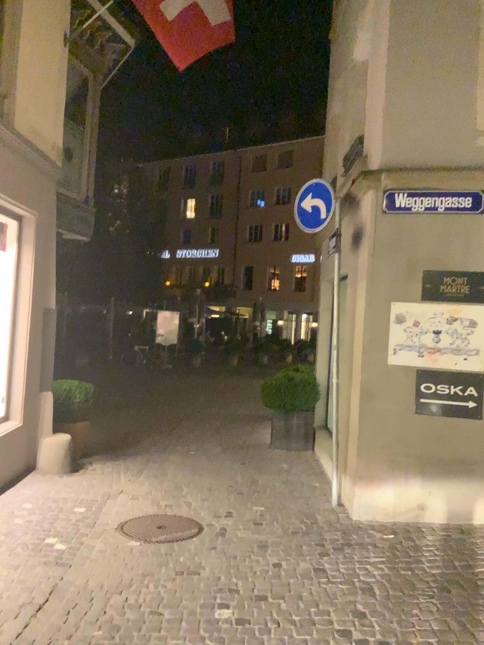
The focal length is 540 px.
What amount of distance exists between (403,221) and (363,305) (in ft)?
2.74

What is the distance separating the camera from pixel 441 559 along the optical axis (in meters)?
3.93

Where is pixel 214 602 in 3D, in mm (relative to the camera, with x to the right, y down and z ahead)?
(-160, 1719, 3250)

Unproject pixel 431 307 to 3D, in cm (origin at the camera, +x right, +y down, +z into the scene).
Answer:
(168, -7, 478)

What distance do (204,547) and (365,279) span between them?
2.66m

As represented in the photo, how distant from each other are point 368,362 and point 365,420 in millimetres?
528

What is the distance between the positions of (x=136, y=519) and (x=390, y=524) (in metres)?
2.18

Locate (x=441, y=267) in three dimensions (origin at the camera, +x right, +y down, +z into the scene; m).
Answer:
(1.76, -0.42, 4.76)

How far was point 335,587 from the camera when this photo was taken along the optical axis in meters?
3.46

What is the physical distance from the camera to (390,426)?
490cm

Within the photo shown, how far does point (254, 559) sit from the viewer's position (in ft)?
12.7

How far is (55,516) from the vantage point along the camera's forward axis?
463cm

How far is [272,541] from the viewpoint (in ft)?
13.8

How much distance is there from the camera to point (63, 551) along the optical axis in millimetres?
3906

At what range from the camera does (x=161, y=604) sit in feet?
10.5

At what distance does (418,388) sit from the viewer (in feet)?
15.8
